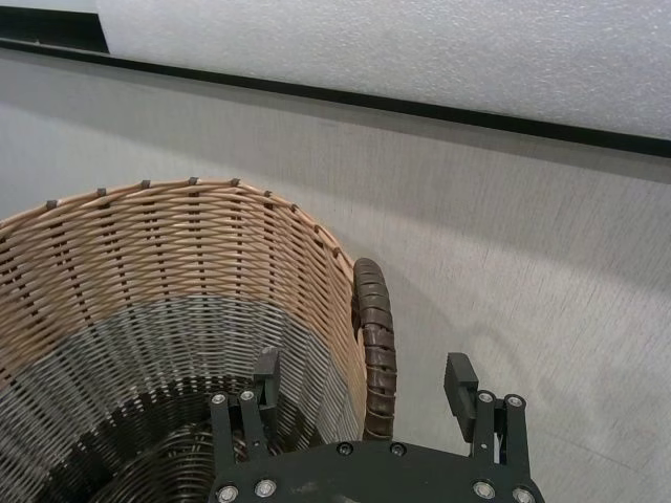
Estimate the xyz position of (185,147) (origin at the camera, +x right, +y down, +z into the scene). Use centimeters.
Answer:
(-21.1, -15.0, 57.9)

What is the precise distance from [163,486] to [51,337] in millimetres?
201

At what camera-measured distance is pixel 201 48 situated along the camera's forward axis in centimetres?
44.5

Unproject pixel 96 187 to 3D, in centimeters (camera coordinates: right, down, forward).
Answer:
(-45.0, -12.6, 77.5)

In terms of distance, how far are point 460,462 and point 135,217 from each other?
35.9 cm

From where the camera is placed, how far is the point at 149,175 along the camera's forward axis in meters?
0.66

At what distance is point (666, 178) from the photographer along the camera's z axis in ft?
0.99

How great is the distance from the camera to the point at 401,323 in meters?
0.52

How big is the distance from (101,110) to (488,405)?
71.5 cm

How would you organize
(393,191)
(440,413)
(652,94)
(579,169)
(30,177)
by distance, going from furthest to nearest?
(30,177), (440,413), (393,191), (579,169), (652,94)

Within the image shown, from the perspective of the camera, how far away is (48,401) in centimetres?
37.8

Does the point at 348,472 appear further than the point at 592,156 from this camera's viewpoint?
No

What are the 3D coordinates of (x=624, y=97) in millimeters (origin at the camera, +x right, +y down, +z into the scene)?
(193, -104, 273)

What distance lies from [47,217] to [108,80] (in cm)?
35.7

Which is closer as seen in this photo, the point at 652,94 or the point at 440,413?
the point at 652,94

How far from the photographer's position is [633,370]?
0.39 m

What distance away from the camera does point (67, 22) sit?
1.831 feet

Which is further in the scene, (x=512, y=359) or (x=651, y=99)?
(x=512, y=359)

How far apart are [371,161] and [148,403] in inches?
14.47

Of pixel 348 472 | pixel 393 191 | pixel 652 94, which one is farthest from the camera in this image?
pixel 393 191

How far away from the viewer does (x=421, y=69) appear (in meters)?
0.33

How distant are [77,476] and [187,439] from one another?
0.11 meters

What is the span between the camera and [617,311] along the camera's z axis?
36.9 cm
